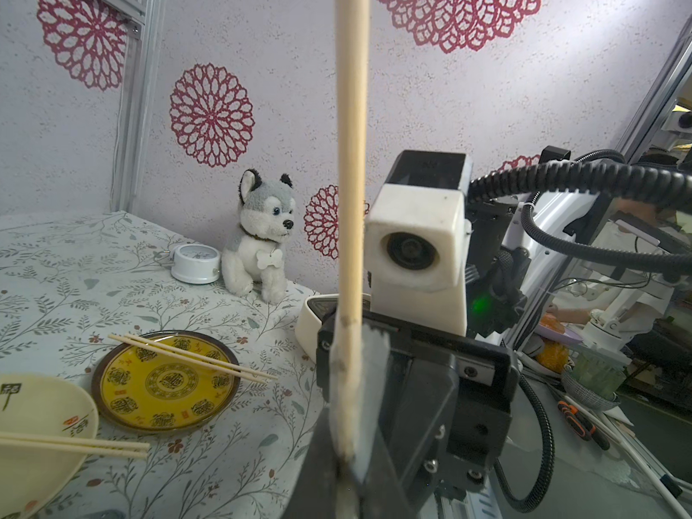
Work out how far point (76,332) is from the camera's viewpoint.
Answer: approximately 37.2 cm
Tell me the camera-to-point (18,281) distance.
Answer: approximately 41.0 cm
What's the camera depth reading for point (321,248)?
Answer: approximately 72.1 cm
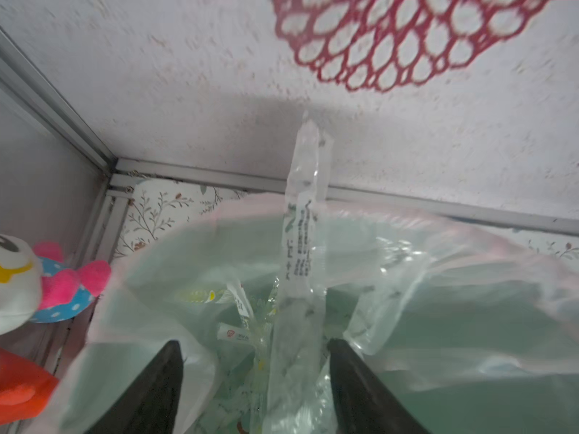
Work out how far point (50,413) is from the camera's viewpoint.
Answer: approximately 7.6 cm
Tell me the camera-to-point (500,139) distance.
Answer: approximately 31.1 cm
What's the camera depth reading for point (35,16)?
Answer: approximately 20.7 cm
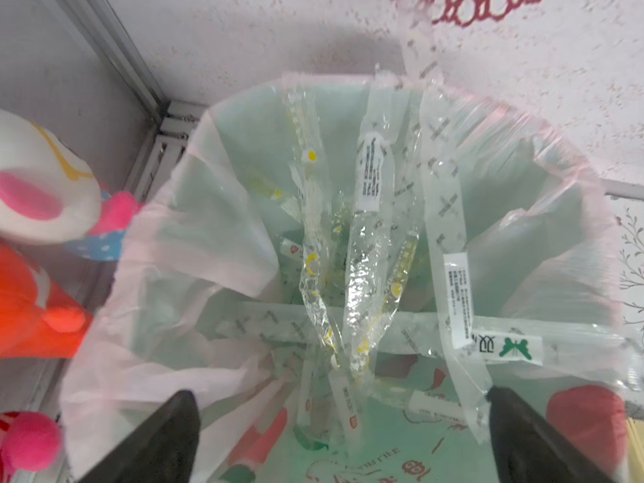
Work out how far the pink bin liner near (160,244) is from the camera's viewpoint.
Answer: approximately 15.3 cm
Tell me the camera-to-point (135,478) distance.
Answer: approximately 7.3 cm
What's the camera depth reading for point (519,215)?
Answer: approximately 17.4 cm
